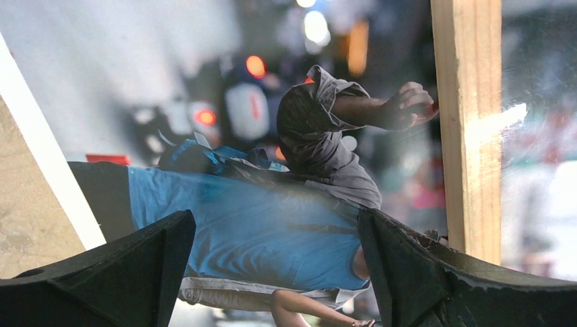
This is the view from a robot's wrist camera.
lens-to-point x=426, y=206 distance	148 mm
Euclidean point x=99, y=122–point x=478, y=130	173 mm
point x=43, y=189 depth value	172 mm
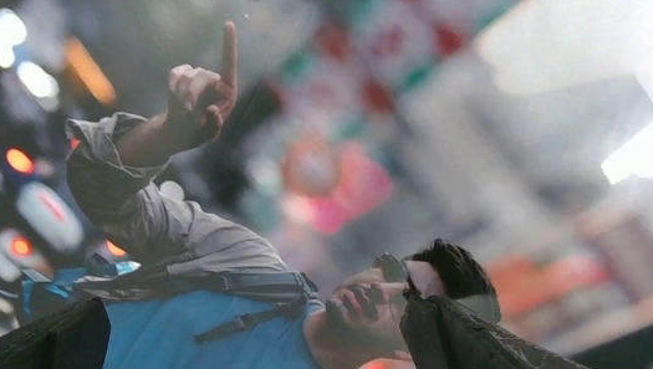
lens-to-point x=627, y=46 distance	122 mm
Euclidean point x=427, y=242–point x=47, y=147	120 mm
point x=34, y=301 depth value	193 mm
